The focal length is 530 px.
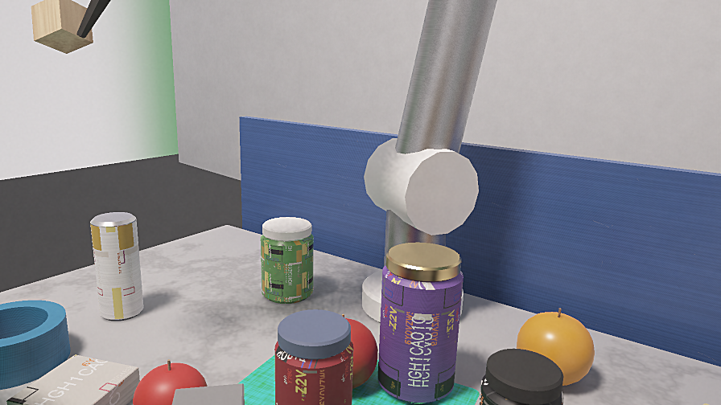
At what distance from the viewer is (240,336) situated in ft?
2.163

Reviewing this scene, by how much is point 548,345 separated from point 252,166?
71.6 centimetres

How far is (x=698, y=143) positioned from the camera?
2211mm

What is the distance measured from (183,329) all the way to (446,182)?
378mm

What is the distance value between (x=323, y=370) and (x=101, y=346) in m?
0.347

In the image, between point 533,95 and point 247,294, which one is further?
point 533,95

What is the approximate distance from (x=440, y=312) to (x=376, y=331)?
0.626 ft

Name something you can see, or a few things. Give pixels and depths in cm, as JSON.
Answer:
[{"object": "cube", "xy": [59, 25], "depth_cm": 47.1}, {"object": "jar", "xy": [521, 379], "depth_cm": 39.0}]

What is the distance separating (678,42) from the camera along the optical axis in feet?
7.205

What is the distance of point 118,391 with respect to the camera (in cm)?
51.0

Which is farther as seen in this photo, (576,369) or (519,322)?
(519,322)

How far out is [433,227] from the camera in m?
0.659

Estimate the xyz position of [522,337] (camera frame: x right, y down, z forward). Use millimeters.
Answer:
(176, 147, 576)

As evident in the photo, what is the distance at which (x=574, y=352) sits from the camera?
54.4 centimetres

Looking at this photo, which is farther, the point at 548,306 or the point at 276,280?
the point at 548,306

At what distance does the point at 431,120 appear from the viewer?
2.128ft

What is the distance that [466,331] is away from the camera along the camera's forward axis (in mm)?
689

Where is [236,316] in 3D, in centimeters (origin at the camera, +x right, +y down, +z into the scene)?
(-16.6, 15.2, 71.0)
